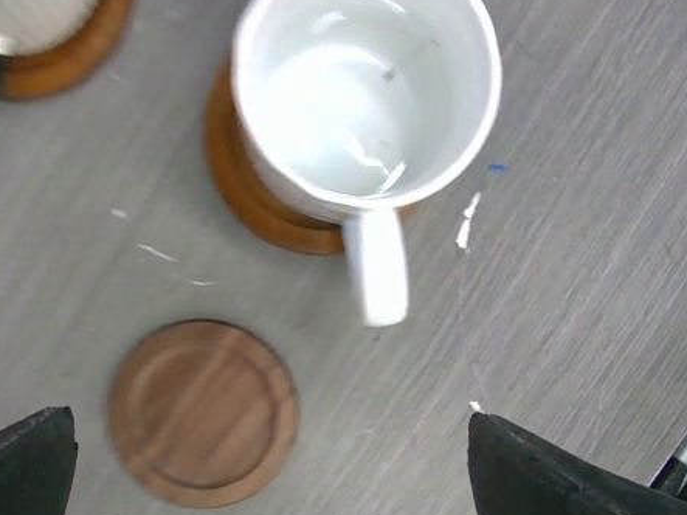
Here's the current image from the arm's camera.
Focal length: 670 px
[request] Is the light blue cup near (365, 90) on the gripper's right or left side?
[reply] The answer is right.
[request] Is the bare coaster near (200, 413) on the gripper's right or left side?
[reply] The answer is left.
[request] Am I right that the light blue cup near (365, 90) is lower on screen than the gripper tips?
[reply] No.
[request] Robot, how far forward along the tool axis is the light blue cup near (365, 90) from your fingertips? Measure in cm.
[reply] Approximately 19.4 centimetres.
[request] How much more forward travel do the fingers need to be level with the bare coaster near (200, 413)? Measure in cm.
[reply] Around 9.6 centimetres forward.
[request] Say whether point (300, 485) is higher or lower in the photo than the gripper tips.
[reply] In the photo, point (300, 485) appears lower than the gripper tips.
